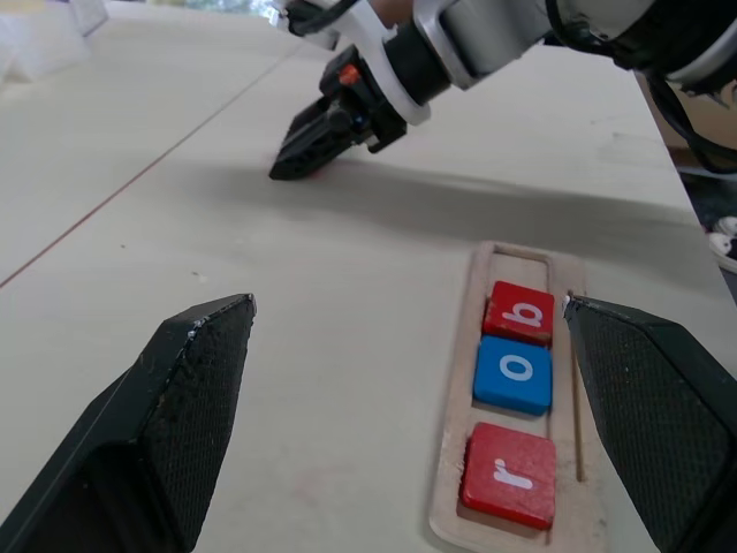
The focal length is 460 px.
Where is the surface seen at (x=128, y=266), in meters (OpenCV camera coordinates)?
(-0.138, -0.008, 0.254)

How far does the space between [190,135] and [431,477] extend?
0.331m

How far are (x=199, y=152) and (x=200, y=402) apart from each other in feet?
1.050

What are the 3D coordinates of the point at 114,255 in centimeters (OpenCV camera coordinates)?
(-15.0, -1.4, 26.0)

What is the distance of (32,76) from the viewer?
446 mm

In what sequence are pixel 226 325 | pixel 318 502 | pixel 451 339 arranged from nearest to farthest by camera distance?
pixel 226 325
pixel 318 502
pixel 451 339

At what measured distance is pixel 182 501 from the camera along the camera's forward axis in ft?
0.217

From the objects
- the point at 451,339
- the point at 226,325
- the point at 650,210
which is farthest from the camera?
the point at 650,210

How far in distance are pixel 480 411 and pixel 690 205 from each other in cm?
24.5

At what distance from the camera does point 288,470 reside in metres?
0.171

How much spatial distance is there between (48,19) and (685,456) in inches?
23.69

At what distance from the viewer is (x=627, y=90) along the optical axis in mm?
476

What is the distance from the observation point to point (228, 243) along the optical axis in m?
0.270

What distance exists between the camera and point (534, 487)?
0.159 metres

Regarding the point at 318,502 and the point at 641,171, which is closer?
the point at 318,502

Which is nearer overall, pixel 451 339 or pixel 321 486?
pixel 321 486

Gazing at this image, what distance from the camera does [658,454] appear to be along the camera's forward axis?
70mm

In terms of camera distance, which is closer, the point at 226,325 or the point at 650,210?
the point at 226,325

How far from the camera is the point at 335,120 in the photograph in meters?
0.286

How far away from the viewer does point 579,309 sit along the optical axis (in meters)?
0.096

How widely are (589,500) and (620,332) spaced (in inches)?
4.46

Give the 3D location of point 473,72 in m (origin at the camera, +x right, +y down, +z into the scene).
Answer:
(0.060, -0.122, 0.264)

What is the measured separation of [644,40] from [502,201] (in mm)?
118
